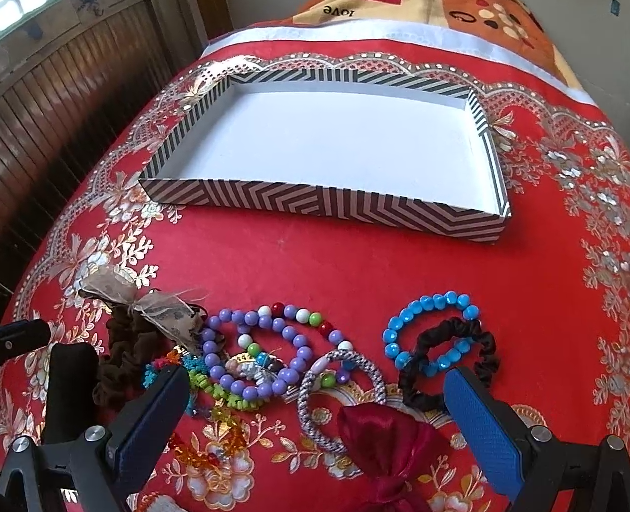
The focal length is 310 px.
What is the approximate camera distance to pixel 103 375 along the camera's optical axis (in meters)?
0.164

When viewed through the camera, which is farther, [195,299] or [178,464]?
[195,299]

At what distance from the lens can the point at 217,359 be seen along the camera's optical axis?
7.14 inches

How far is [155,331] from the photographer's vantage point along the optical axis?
0.196m

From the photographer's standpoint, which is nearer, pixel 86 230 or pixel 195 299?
pixel 195 299

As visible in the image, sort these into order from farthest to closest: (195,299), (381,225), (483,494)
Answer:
(381,225) → (195,299) → (483,494)

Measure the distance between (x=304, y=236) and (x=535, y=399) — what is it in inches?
8.42

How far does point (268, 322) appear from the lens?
19.3 cm

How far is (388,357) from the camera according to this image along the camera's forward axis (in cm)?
18.3

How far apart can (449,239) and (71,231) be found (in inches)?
16.09

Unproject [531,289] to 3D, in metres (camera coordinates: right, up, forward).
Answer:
(0.171, -0.023, 0.198)

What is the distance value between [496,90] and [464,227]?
0.283 meters

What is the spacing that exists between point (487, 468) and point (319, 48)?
50.6 cm

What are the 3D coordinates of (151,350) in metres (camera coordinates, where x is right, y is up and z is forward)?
(-0.117, -0.065, 0.189)

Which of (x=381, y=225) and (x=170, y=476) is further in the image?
(x=381, y=225)

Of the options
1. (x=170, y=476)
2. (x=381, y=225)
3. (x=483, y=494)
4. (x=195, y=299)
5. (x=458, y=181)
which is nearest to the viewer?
(x=483, y=494)

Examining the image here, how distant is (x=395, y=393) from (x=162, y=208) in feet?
0.874

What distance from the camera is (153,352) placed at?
0.623ft

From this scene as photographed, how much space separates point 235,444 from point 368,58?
464 millimetres

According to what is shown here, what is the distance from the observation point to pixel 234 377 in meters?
0.181

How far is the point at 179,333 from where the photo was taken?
0.184 m

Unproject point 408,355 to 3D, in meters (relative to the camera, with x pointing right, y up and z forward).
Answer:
(0.058, -0.060, 0.176)

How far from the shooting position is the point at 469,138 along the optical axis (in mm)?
298
